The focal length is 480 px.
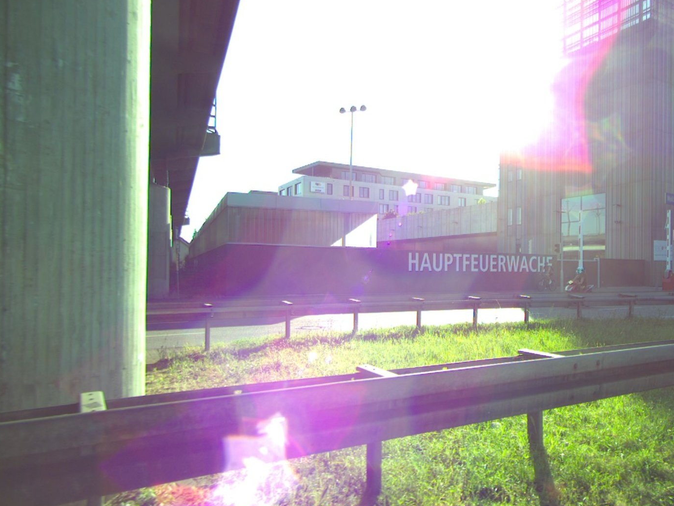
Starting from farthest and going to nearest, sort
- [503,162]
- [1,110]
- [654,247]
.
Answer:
[503,162], [654,247], [1,110]

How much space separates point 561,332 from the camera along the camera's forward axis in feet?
27.4

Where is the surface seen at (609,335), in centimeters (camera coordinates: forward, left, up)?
(760, -452, -132)

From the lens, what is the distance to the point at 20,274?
248cm

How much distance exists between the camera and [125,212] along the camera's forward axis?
2.93m

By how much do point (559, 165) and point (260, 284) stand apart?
3548 cm

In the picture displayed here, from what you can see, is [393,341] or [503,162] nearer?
[393,341]

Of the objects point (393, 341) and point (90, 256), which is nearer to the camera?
point (90, 256)

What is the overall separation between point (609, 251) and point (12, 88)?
46.3m

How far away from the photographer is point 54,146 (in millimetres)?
2564

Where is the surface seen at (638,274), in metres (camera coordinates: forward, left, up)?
(38.19, -25.18, -1.75)

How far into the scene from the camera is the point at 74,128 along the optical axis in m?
2.62

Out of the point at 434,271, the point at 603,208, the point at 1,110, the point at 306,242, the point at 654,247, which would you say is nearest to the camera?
the point at 1,110

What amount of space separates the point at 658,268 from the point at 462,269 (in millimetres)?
21512

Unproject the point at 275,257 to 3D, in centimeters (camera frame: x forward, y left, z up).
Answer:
(2432, 303, -23)

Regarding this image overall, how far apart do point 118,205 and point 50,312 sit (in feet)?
2.17

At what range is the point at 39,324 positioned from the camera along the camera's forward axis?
252 cm

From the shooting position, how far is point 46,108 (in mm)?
2546

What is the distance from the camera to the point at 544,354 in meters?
6.48

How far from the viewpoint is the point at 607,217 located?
1627 inches

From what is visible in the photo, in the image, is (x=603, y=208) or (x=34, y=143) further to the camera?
(x=603, y=208)

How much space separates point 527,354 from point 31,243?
5904 mm

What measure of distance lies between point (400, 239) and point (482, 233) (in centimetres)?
1964
